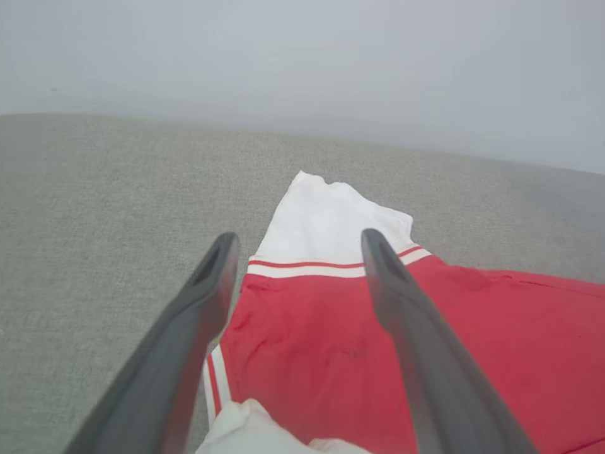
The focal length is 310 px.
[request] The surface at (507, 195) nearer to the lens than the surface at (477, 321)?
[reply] no
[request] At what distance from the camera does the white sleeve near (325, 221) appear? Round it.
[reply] It's roughly 30 centimeters from the lens.
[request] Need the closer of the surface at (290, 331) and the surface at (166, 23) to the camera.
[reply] Closer: the surface at (290, 331)
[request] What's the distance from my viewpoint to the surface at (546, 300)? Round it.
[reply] About 29 centimeters.
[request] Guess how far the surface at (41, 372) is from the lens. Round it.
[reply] I'd say 20 centimeters.
